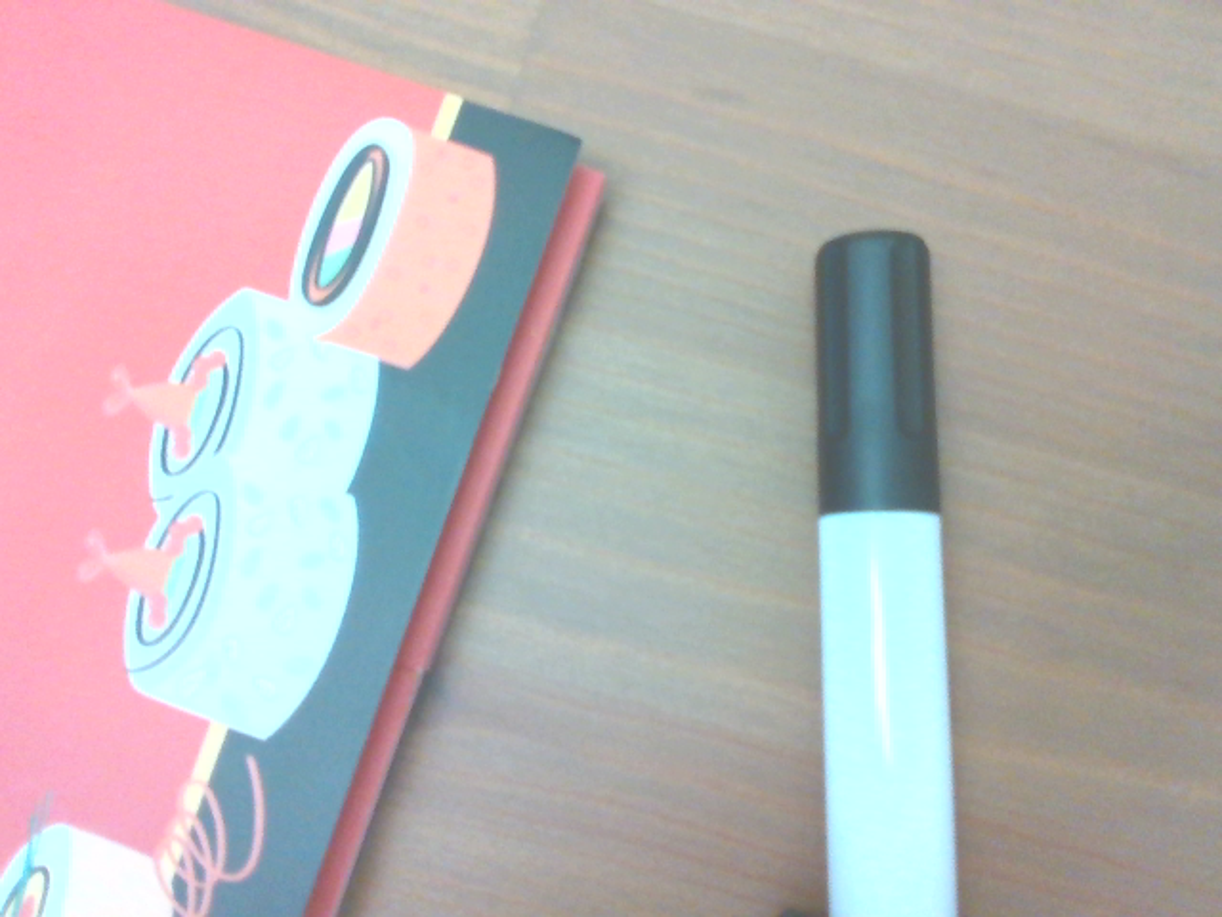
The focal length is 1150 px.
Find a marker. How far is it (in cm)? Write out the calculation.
Position in the image: (881, 524)
Edges: (821, 577), (941, 573)
Apparent size = sqrt((941 - 821)**2 + (577 - 573)**2) = 120 px
True size ~ 1.4 cm
Distance = focal length * true size / apparent size = 1150 * 1.4 / 120 = 13.4 cm
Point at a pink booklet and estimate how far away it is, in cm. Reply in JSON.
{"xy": [291, 262], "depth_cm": 14.2}
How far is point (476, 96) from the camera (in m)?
0.157
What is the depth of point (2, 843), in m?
0.137
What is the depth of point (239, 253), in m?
0.143
